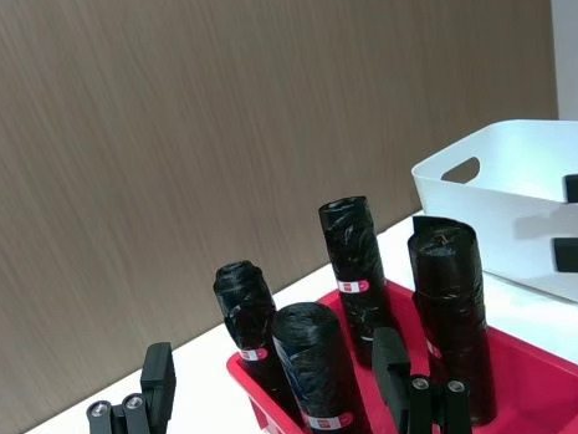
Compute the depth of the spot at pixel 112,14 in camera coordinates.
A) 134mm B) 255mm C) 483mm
C)
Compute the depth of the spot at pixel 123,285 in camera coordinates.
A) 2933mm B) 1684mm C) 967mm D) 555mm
D)
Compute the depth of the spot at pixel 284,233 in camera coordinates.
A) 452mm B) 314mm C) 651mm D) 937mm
C)
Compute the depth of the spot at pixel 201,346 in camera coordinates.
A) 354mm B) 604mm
B)
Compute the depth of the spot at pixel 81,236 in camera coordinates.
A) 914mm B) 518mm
B)
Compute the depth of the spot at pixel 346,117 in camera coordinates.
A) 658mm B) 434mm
A)
